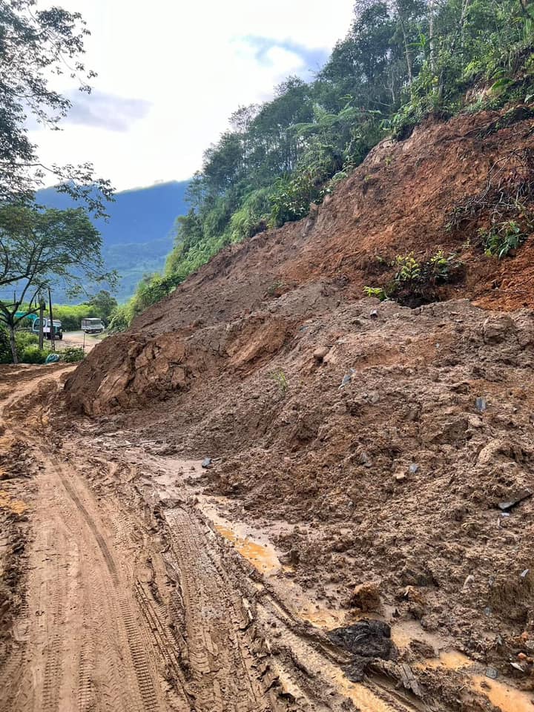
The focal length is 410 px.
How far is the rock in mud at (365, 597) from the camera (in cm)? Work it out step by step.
Opposite edges: (350, 598), (380, 598)
Real span ~ 22.7 cm
Span in the image = 380 - 350 = 30 px
Distance = focal length * real span / span in the image = 410 * 22.7 / 30 = 310.2 cm
